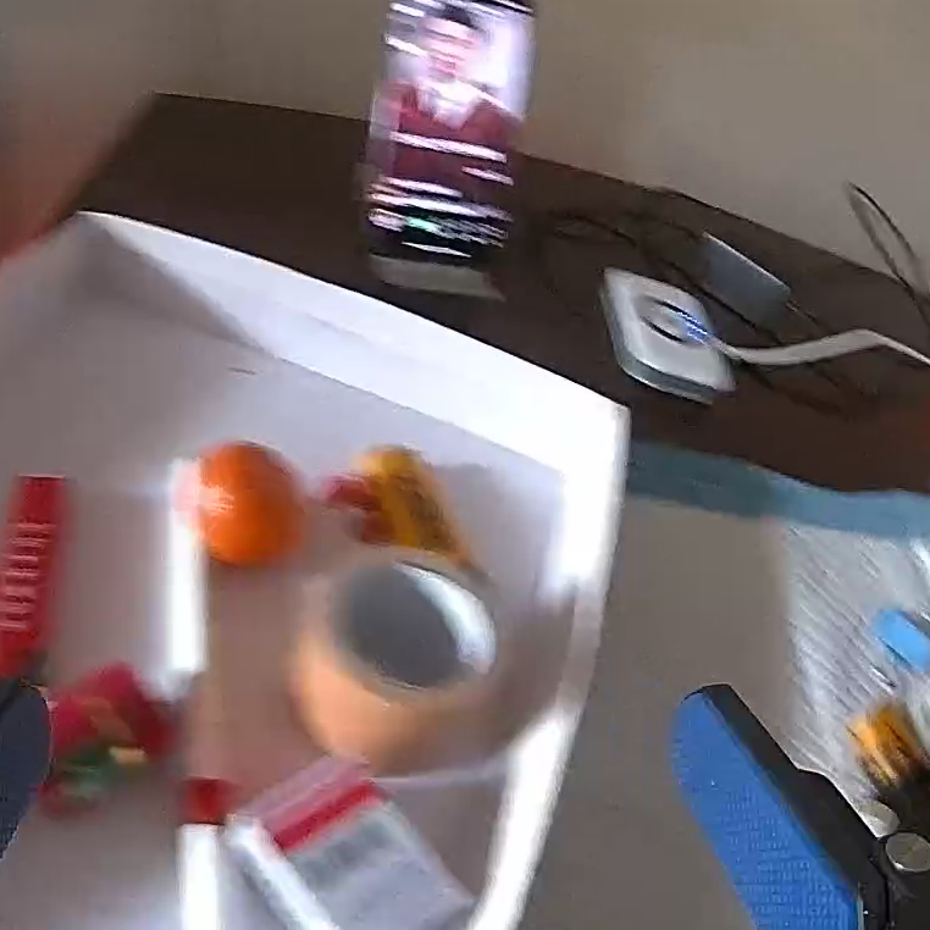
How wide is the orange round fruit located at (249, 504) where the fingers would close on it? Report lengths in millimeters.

roughly 36 millimeters

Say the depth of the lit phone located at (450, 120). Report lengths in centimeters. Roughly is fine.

roughly 36 centimeters

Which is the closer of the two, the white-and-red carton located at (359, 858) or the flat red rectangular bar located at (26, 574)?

the white-and-red carton

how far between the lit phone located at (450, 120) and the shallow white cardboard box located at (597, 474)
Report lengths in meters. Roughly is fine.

roughly 0.21 meters

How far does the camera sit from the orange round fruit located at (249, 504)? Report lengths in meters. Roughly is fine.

roughly 0.23 meters

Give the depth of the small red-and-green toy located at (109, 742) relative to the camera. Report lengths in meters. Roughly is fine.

roughly 0.17 meters

